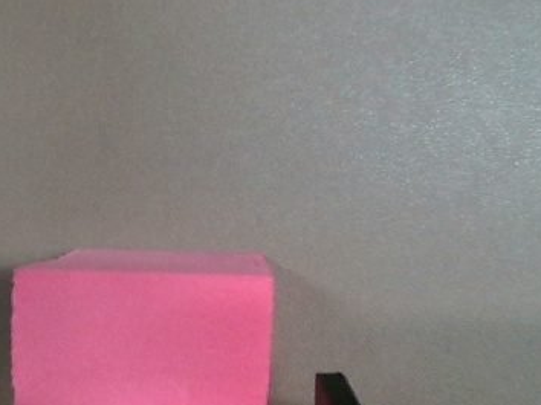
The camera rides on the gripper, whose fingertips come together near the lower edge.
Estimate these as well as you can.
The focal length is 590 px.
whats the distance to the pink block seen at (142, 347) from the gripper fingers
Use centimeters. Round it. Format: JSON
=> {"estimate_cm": 4}
